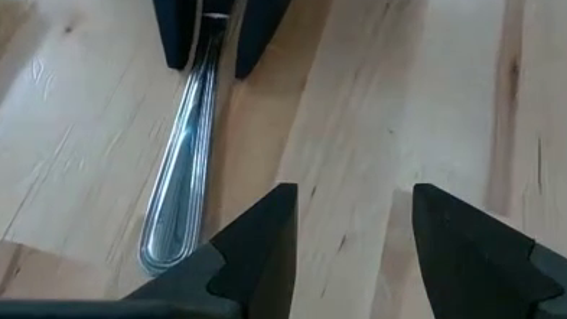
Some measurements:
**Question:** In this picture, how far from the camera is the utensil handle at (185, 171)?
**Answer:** 17.9 centimeters

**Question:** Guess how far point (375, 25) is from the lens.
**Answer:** 20.5 centimeters

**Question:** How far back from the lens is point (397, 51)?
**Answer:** 19.8 centimeters

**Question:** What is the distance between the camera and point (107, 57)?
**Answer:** 20.4 centimeters

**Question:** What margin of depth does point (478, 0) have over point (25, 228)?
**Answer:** 3.4 centimeters

